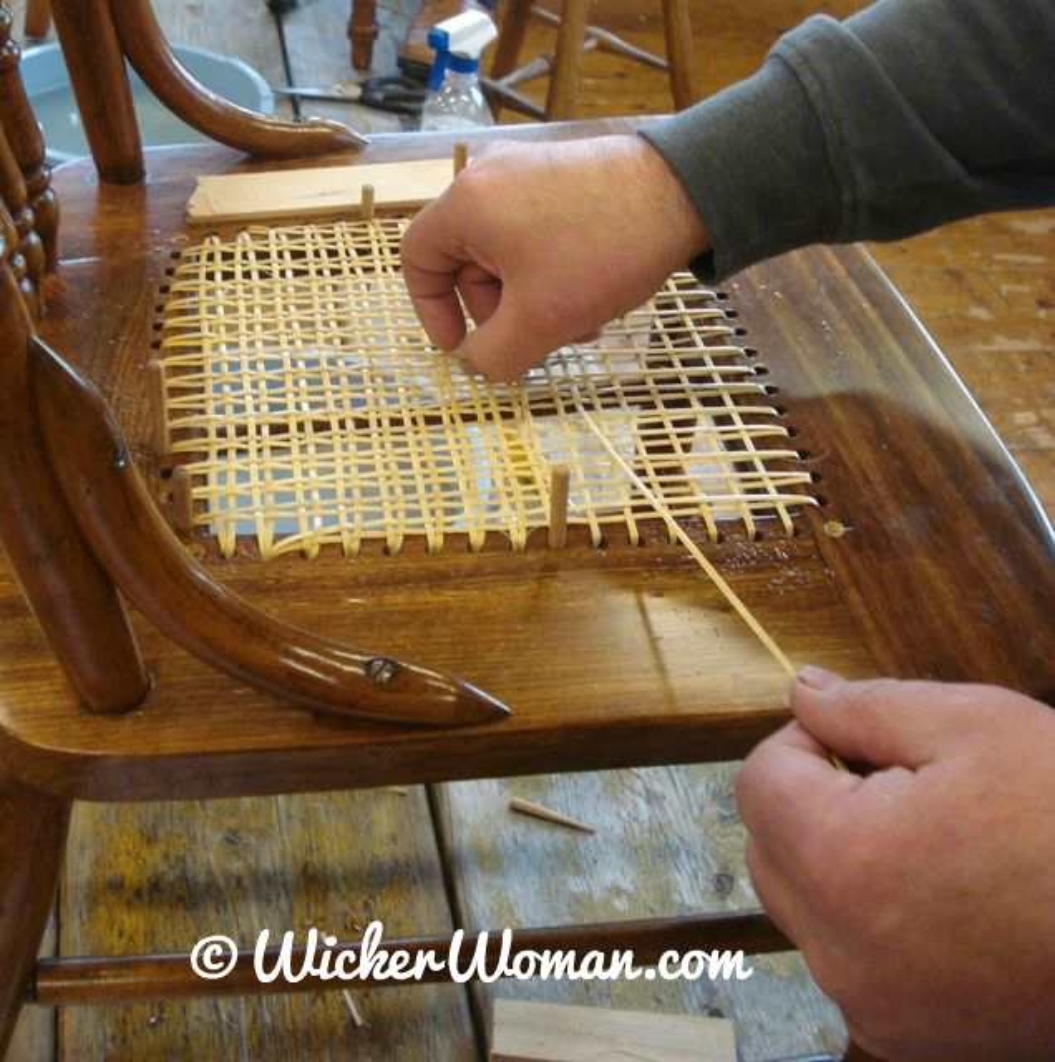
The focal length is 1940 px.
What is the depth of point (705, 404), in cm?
94.8
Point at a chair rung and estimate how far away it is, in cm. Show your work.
Pixel: (246, 984)
Edges: (27, 998), (777, 931)
Apparent size = √((777 - 27)² + (998 - 931)²) = 753 px
True size ≈ 39.0 cm
Depth = focal length × true size / apparent size = 1940 × 39.0 / 753 = 100.5 cm
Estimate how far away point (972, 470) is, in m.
0.924
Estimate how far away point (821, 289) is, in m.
1.026
